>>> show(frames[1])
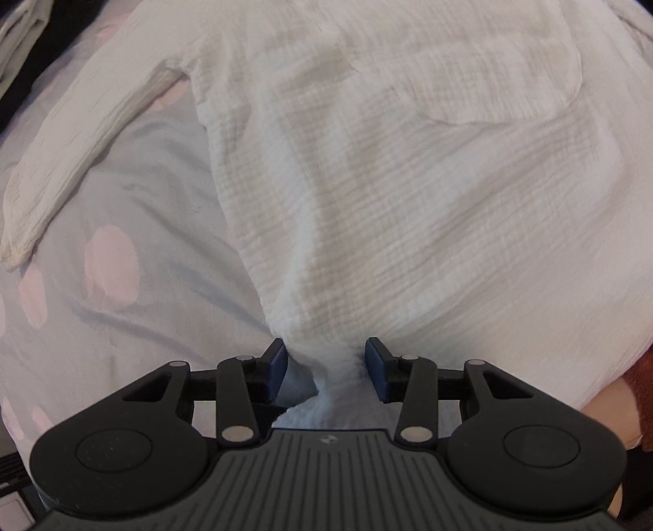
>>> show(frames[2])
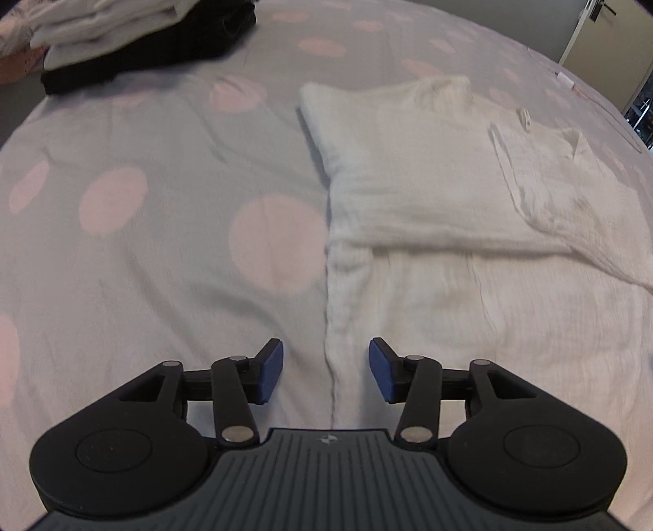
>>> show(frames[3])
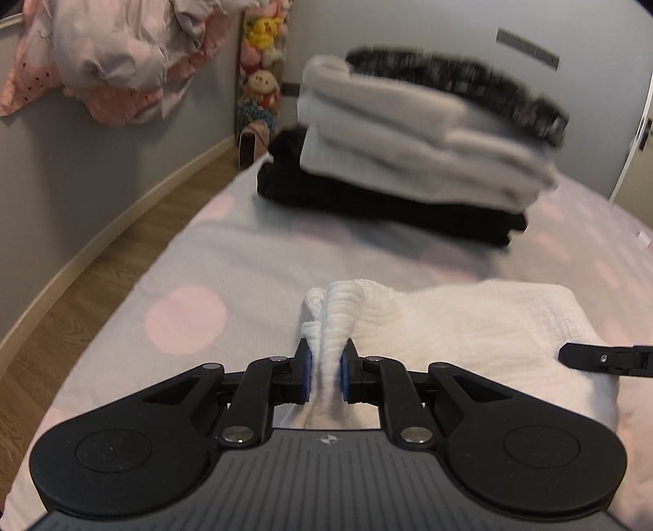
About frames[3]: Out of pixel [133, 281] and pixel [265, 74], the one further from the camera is pixel [265, 74].
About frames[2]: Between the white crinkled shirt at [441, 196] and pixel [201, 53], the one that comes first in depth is the white crinkled shirt at [441, 196].
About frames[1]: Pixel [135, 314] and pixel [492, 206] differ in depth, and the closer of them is pixel [492, 206].
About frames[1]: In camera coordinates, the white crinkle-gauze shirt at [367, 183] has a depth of seven inches.
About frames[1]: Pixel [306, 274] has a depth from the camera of six inches.
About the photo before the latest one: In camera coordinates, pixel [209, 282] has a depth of seven inches.
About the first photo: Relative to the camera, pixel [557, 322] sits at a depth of six inches.
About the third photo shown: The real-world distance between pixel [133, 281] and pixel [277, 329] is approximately thirty-seven inches.
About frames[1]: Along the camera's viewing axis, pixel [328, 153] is seven inches out.
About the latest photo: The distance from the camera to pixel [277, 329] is ten inches.
